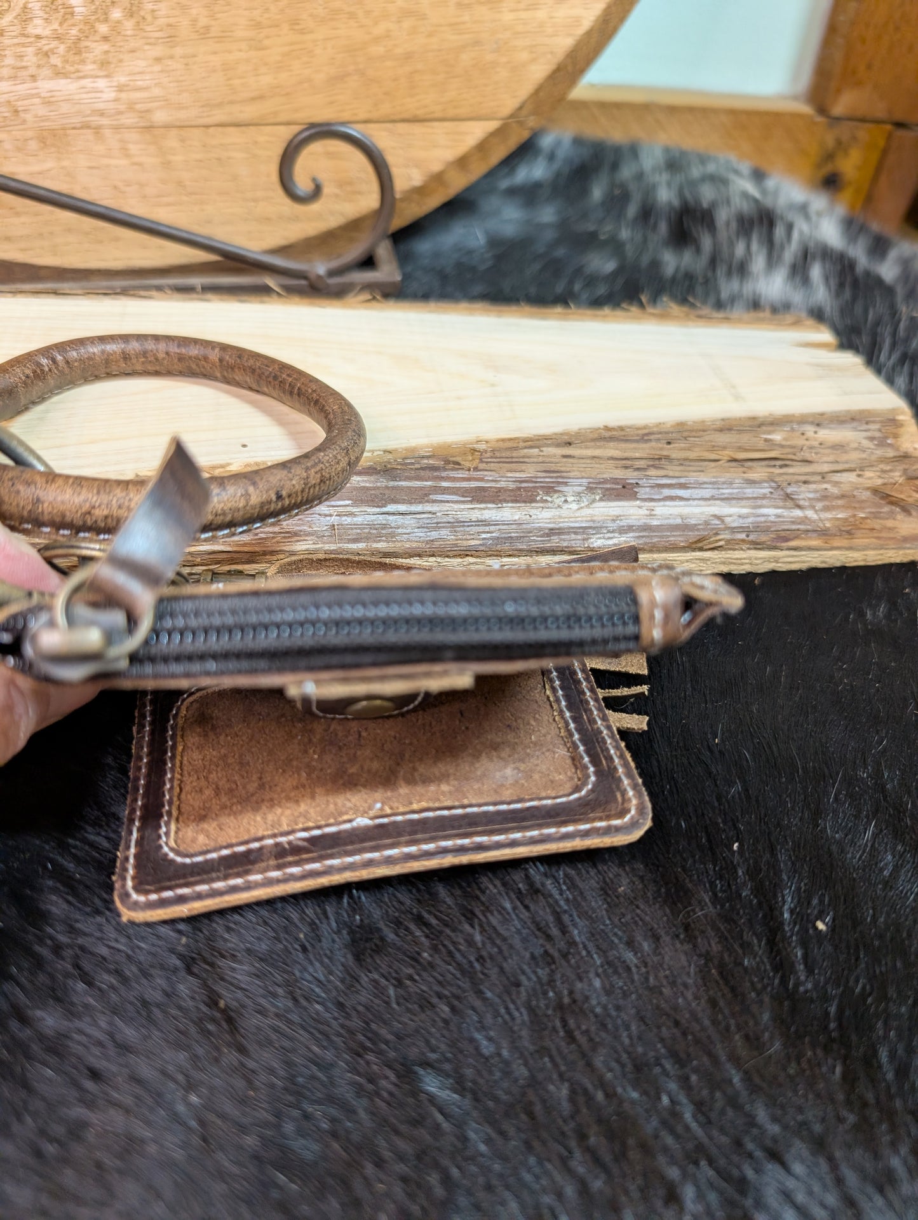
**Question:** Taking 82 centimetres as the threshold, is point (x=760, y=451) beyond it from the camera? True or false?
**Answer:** false

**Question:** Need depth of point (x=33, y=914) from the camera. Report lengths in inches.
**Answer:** Around 10.2 inches.

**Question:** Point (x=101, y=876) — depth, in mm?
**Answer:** Looks like 268 millimetres.

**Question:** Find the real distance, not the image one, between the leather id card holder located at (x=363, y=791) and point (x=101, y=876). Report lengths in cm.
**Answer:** Just about 6.3 centimetres.

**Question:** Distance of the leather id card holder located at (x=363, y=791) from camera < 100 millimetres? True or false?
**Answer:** false

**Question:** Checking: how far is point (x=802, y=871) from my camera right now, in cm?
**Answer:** Point (x=802, y=871) sits about 27.9 centimetres away.

